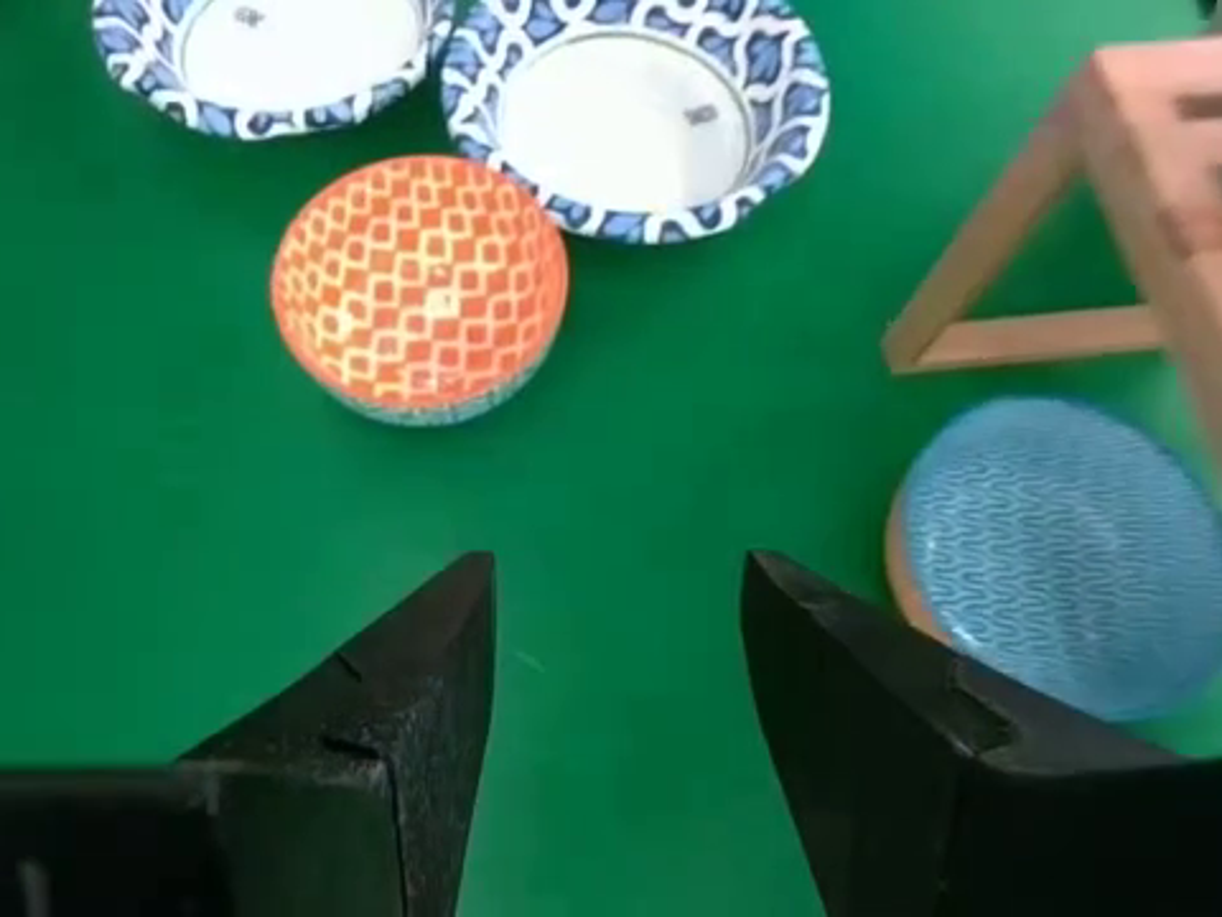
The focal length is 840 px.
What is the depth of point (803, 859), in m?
0.31
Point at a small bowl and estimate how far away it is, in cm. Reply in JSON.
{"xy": [255, 67], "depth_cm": 45.0}
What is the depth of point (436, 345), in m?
0.33
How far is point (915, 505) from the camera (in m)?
0.31
